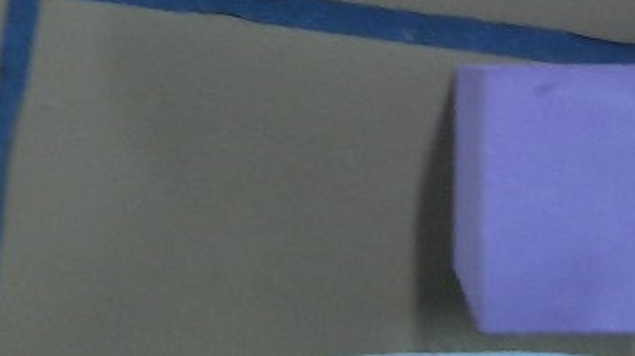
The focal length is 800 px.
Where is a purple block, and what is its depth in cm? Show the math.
Position in the image: (602, 178)
Edge pixels: (604, 66), (604, 330)
Span in pixels = 330 - 66 = 264 px
True span ≈ 5.8 cm
Depth = focal length * true span / span in pixels = 800 * 5.8 / 264 = 17.6 cm
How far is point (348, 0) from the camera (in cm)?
22.8
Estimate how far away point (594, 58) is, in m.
0.23
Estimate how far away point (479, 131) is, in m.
0.18
